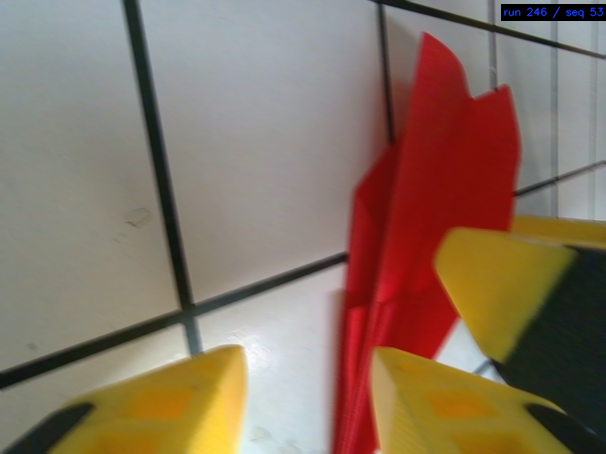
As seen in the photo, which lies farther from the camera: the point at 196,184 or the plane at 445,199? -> the plane at 445,199
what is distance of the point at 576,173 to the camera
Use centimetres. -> approximately 32.1 centimeters
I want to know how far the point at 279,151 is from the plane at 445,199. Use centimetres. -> approximately 9.1 centimeters
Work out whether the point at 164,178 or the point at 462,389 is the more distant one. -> the point at 164,178
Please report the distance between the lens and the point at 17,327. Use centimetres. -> approximately 8.3 centimeters
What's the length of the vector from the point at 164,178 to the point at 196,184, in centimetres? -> approximately 0.9 centimeters
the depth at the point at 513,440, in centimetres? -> approximately 5.8 centimeters
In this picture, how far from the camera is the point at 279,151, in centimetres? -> approximately 12.5 centimeters
